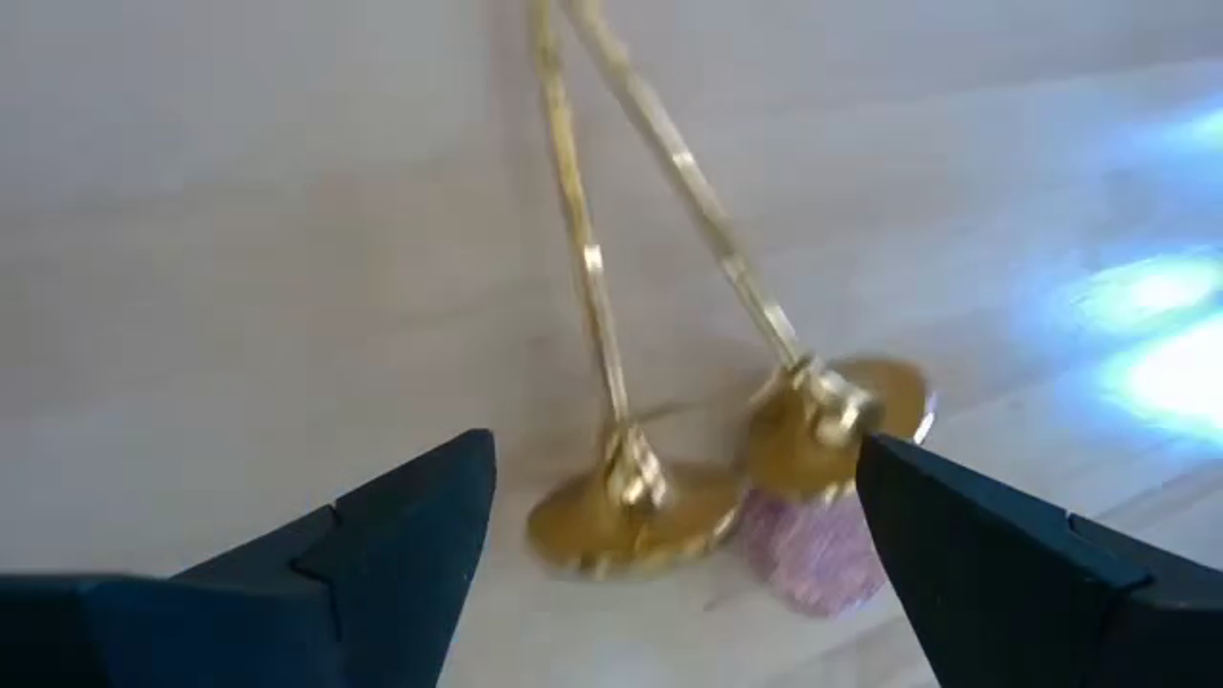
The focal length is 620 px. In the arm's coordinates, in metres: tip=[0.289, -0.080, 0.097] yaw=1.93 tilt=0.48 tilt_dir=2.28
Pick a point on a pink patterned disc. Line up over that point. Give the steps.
Pink patterned disc: pixel (809, 545)
Where the gripper would land: (513, 357)
Gap right in the image ≈ 0.087 m
Gap up in the image ≈ -0.065 m
Image right, in the arm's axes = (cos(yaw), sin(yaw)) = (cos(1.93), sin(1.93)) = (-0.352, 0.936)
Image up, in the arm's axes = (-sin(yaw), cos(yaw)) = (-0.936, -0.352)
Move = gap right × image right + gap up × image up = 0.087 × (-0.352, 0.936) + (-0.065) × (-0.936, -0.352) = (0.030, 0.104) m
New position = tip + move = (0.289, -0.080) + (0.030, 0.104) = (0.319, 0.024) m
Length of the move = √(0.030² + 0.104²) = 0.108 m
Already lined up (within 0.02 m)? 0.108 ≥ 0.02, so no
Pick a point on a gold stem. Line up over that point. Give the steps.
Gold stem: pixel (587, 255)
Where the gripper would land: (513, 357)
Gap right in the image ≈ 0.025 m
Gap up in the image ≈ 0.032 m
Image right, in the arm's axes = (cos(yaw), sin(yaw)) = (cos(1.93), sin(1.93)) = (-0.352, 0.936)
Image up, in the arm's axes = (-sin(yaw), cos(yaw)) = (-0.936, -0.352)
Move = gap right × image right + gap up × image up = 0.025 × (-0.352, 0.936) + 0.032 × (-0.936, -0.352) = (-0.039, 0.012) m
New position = tip + move = (0.289, -0.080) + (-0.039, 0.012) = (0.250, -0.068) m
Length of the move = √((-0.039)² + 0.012²) = 0.041 m
Already lined up (within 0.02 m)? 0.041 ≥ 0.02, so no
